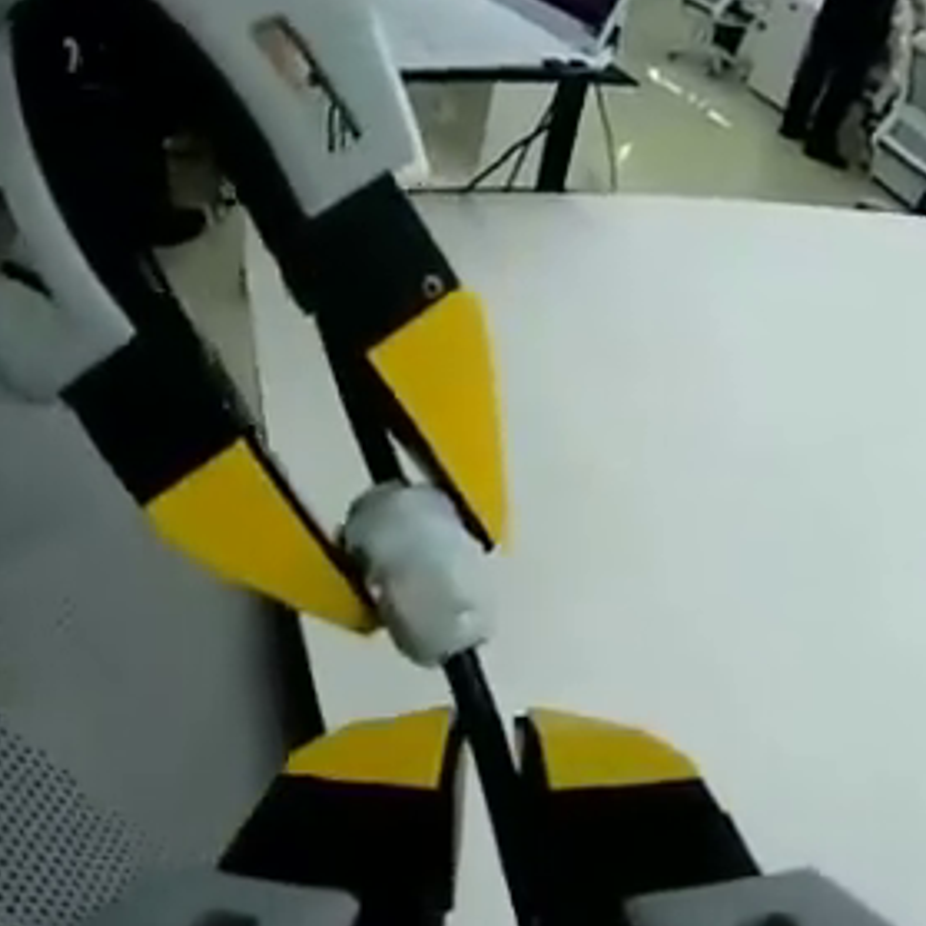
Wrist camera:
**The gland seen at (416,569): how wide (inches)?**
0.8in

